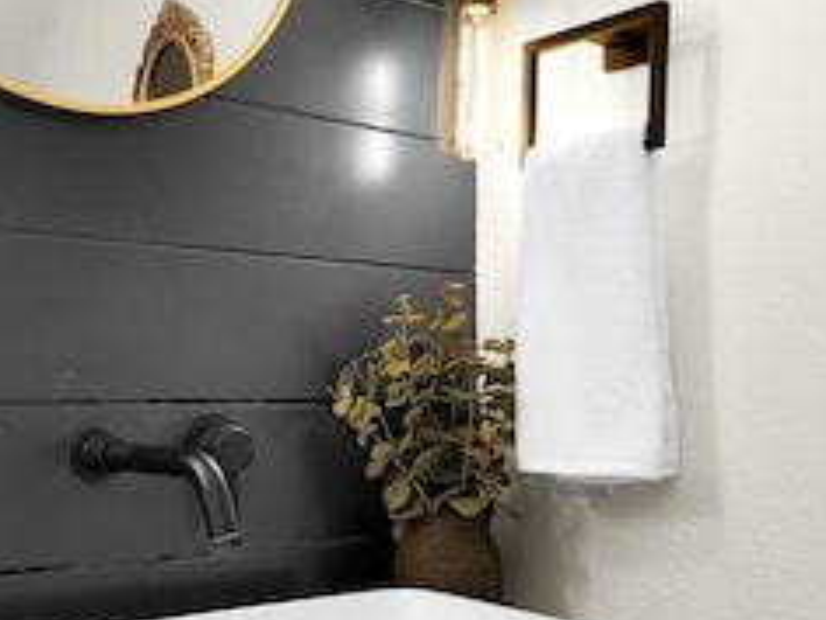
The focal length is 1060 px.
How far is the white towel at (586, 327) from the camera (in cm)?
112.2
